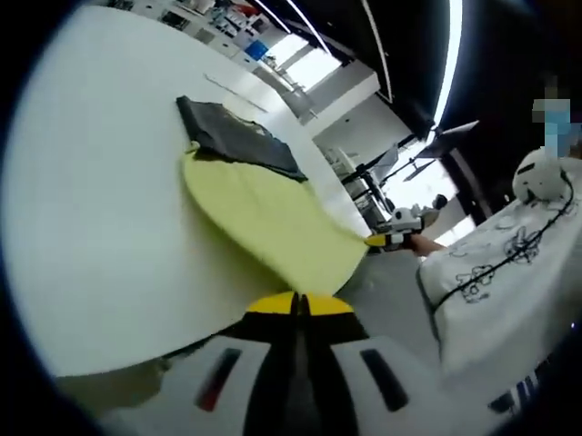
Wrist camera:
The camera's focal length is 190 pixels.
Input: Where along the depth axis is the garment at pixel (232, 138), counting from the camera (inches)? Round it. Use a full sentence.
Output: The garment at pixel (232, 138) is at a depth of 11 in.
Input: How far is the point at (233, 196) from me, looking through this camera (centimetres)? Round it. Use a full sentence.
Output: The point at (233, 196) sits 23 cm from the camera.
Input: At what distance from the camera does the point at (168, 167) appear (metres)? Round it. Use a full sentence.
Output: Seen from the camera, the point at (168, 167) lies at a depth of 0.19 m.
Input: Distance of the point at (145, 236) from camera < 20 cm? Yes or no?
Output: yes
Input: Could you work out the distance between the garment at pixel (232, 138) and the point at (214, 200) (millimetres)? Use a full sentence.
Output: The point at (214, 200) lies at a distance from the garment at pixel (232, 138) of about 139 mm.
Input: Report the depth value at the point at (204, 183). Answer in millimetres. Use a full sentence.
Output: From the lens, the point at (204, 183) is about 207 mm away.
